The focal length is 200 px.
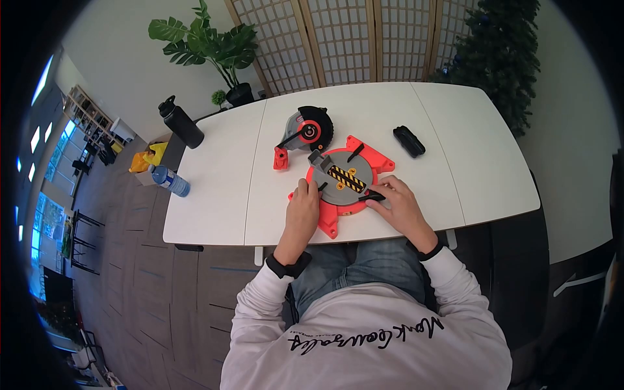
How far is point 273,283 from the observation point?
0.39 meters

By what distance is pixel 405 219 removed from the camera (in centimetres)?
37.2

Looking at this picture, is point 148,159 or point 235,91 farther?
point 148,159

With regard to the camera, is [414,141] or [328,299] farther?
[414,141]

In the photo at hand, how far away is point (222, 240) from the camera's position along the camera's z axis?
1.809 ft

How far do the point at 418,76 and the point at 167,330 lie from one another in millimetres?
2995

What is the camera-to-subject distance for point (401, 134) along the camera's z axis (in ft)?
1.83

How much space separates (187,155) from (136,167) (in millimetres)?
1605

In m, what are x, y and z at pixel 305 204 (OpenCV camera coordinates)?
(-0.033, 0.012, 0.421)

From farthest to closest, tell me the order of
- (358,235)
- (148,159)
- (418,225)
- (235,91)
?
(148,159), (235,91), (358,235), (418,225)

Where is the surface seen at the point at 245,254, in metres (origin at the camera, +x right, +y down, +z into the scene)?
(-0.562, 0.410, 1.363)

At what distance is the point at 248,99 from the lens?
3.991 feet

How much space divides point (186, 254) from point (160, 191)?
3.098 feet

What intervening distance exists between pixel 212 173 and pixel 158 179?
21.3 cm

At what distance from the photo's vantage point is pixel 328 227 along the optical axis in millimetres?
471

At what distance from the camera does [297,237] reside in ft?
1.32

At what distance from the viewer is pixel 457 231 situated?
1.16m

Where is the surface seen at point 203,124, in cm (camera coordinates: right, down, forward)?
(-58.0, -36.4, 80.9)

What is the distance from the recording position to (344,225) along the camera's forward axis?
1.653ft

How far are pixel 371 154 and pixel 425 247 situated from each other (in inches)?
10.82

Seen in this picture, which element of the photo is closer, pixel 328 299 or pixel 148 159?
pixel 328 299

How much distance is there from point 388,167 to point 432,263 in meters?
0.27

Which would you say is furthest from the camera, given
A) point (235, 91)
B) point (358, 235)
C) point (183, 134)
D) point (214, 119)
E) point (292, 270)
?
point (235, 91)
